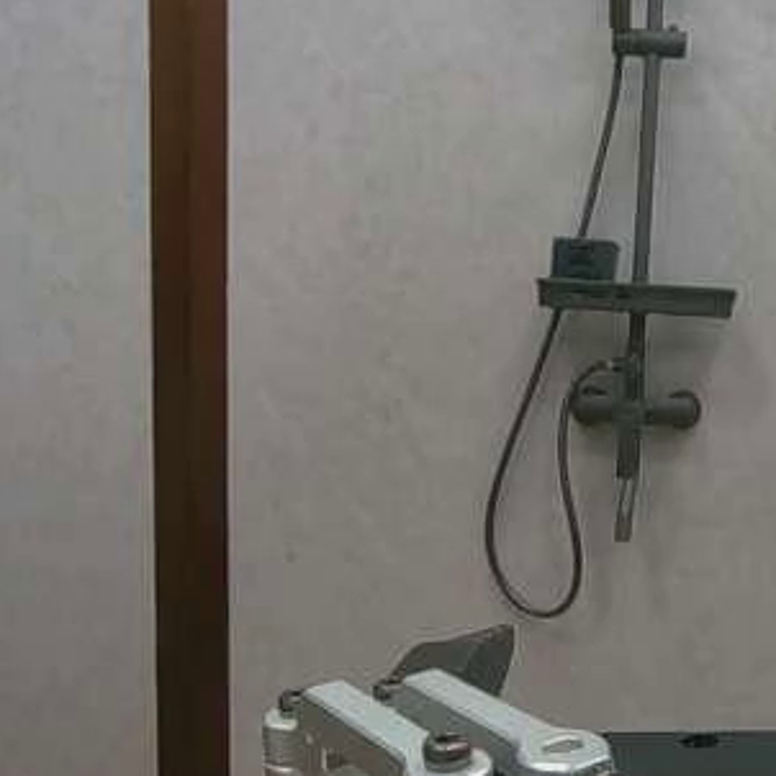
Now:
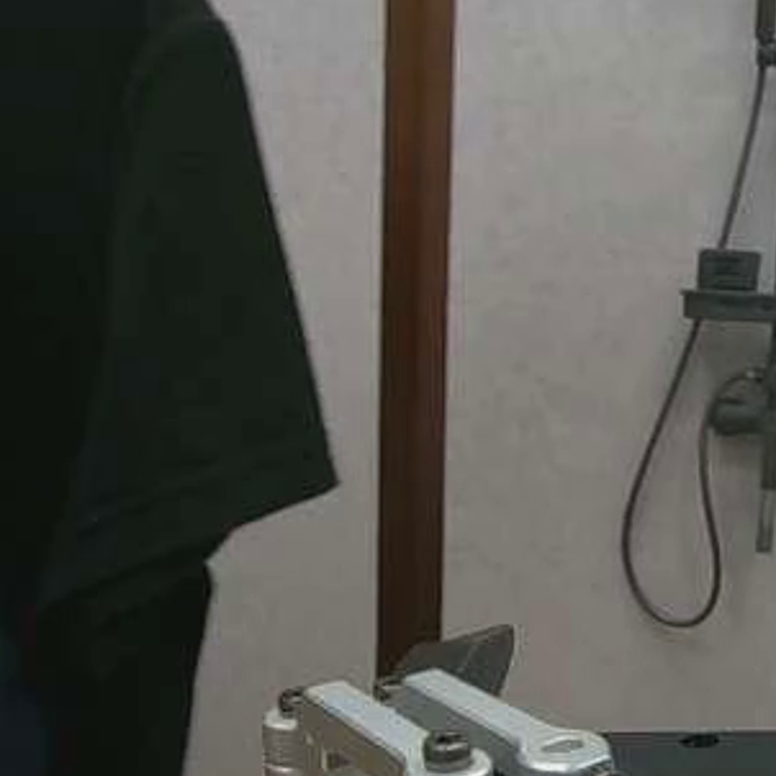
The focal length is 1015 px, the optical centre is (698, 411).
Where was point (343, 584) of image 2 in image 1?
hidden
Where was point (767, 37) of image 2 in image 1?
[622, 26]
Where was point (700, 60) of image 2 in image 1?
[558, 48]
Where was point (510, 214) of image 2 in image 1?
[368, 202]
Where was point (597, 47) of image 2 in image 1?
[455, 34]
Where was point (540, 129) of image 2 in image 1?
[398, 116]
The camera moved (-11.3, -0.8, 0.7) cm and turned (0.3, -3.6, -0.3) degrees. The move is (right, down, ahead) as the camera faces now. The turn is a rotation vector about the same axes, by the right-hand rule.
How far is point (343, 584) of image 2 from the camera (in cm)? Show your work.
Match in image 1: hidden, so can't triangulate
Estimated depth ~ 162.1 cm
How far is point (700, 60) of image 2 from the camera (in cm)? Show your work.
Match in image 1: (558, 48)
Lens distortion: small
Corrected for the turn = (558, 48) rotated by (-0.3, 3.6, 0.3) degrees = (625, 56)
Shift in x = 625 - 700 = -75 px
Pixels from centre = 625 - 698 = -73 px
Depth = (focal length * move right - pixels from centre * move ahead) / shift = (1015 * (-11.3) - (-73) * 0.7) / (-75) = (-11469.5 - (-51.1)) / (-75) = -11418.4 / (-75) = 152.2 cm
